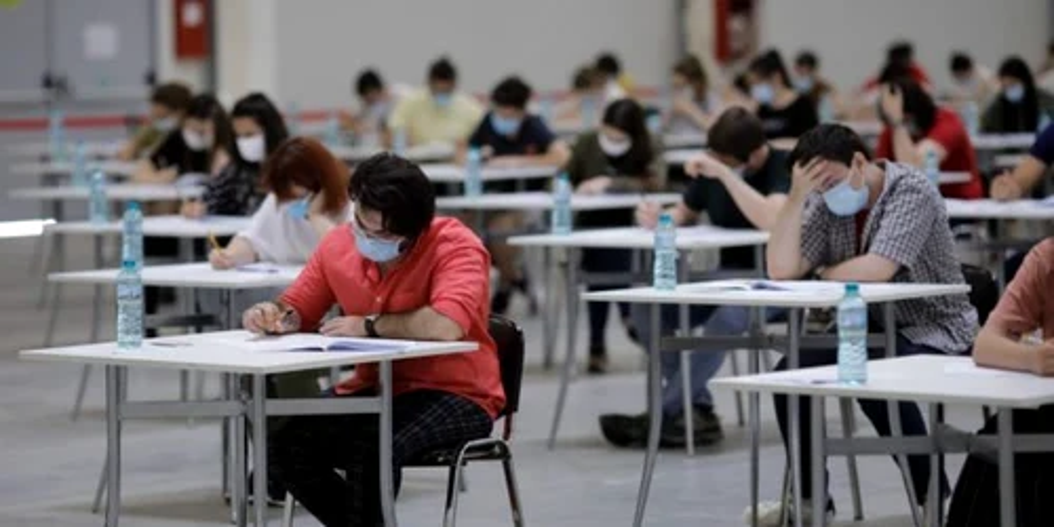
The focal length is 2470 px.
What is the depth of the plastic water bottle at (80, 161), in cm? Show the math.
Endpoints: (79, 142), (79, 186)
Actual span: about 24.5 cm
Span in pixels = 186 - 142 = 44 px
Depth = focal length * actual span / span in pixels = 2470 * 24.5 / 44 = 1375.3 cm
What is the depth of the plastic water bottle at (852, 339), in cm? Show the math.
Endpoints: (852, 283), (852, 384)
Actual span: about 22.2 cm
Span in pixels = 384 - 283 = 101 px
Depth = focal length * actual span / span in pixels = 2470 * 22.2 / 101 = 542.9 cm
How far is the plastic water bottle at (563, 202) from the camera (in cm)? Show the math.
Endpoints: (561, 171), (561, 233)
Actual span: about 25.7 cm
Span in pixels = 233 - 171 = 62 px
Depth = focal length * actual span / span in pixels = 2470 * 25.7 / 62 = 1023.9 cm
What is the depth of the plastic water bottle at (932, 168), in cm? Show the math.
Endpoints: (931, 149), (933, 184)
Actual span: about 14.8 cm
Span in pixels = sqrt((933 - 931)^2 + (184 - 149)^2) = 35 px
Depth = focal length * actual span / span in pixels = 2470 * 14.8 / 35 = 1044.5 cm
